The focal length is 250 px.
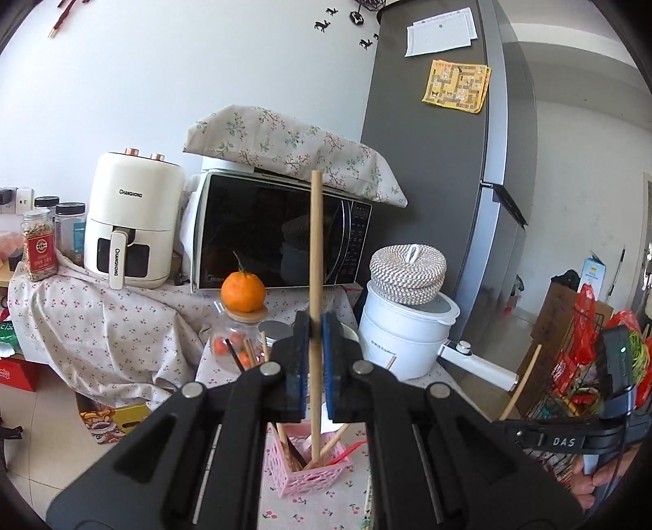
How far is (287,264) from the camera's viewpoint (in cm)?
59.8

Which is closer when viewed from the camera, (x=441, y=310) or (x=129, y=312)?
(x=129, y=312)

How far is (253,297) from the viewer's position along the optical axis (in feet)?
1.383

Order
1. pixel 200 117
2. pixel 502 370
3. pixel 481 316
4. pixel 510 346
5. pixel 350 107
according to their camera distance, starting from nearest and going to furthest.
pixel 502 370 → pixel 200 117 → pixel 481 316 → pixel 350 107 → pixel 510 346

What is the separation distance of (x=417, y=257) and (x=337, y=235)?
21.7 centimetres

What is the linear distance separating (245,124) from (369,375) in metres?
0.466

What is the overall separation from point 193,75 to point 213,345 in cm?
79.0

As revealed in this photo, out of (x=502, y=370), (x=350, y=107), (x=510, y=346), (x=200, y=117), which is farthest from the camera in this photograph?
(x=510, y=346)

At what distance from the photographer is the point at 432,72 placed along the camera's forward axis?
0.638m

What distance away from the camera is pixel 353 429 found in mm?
349

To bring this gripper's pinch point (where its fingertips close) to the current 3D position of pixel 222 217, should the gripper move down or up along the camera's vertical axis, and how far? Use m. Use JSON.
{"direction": "up", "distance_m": 0.110}

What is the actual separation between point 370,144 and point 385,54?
47.2 centimetres

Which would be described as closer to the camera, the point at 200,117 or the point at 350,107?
the point at 200,117

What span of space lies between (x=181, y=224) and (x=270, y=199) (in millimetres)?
230

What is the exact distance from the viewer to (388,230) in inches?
32.92

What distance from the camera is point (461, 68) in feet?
1.804

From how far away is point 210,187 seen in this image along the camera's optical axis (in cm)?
43.5

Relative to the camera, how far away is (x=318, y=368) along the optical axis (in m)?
0.119

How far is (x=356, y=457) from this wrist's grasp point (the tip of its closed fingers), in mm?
325

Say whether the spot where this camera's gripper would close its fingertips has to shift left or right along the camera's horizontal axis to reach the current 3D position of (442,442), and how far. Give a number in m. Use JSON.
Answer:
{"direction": "right", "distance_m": 0.033}

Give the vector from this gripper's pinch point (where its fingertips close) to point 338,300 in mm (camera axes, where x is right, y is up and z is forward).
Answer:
(72, -104, 648)

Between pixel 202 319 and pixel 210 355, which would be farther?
pixel 202 319

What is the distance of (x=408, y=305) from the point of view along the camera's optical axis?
0.488 m

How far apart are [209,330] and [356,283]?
0.539 metres

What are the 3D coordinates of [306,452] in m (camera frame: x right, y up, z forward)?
(-0.011, -0.238, 0.234)

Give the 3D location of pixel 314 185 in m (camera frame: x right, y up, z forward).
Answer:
(0.000, 0.041, 0.144)

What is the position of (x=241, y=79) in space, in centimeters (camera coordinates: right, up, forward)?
(-24.8, 59.2, 66.2)
